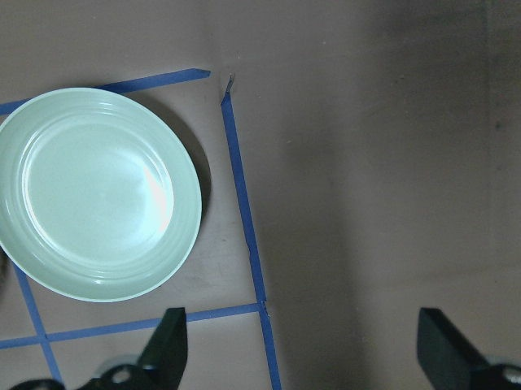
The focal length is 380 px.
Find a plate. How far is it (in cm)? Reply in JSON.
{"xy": [100, 191], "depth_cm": 35.8}
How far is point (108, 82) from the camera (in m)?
0.338
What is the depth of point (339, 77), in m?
0.339
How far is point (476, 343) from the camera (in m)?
0.399
